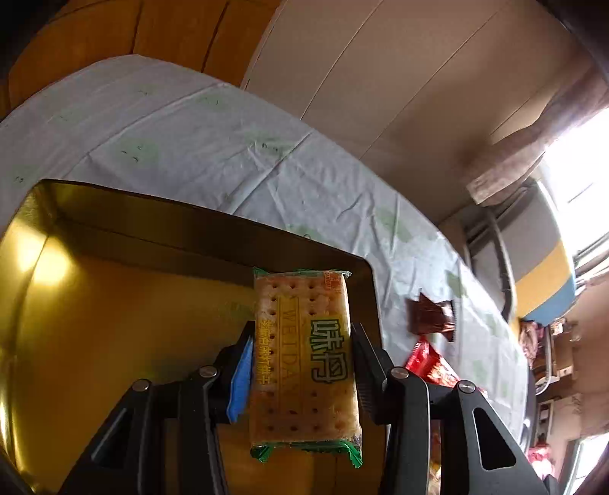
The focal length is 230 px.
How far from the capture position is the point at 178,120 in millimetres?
217

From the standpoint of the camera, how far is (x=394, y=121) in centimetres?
91.1

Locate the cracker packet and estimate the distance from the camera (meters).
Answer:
(304,361), 0.095 meters

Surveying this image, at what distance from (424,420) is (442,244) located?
1.227ft

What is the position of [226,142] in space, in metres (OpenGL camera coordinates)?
(-0.086, 0.141, -0.230)

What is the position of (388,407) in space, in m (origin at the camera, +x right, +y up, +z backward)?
(0.029, -0.047, -0.064)

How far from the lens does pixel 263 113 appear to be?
28.8 centimetres

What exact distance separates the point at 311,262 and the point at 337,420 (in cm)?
11.2

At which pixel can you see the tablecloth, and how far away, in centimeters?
[190, 125], 22.0 centimeters

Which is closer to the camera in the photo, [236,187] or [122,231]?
[122,231]

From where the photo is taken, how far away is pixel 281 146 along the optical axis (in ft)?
0.870

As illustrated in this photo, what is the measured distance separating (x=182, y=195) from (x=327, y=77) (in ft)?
3.634

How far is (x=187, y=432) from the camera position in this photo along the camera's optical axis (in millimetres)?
46

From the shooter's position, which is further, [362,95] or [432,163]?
[432,163]

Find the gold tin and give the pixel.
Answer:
(95, 304)

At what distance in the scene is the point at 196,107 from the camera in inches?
9.39

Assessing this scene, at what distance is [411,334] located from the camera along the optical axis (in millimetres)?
224

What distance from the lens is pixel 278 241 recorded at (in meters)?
0.154

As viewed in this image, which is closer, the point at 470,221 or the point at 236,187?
the point at 236,187

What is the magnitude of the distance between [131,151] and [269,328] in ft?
0.755
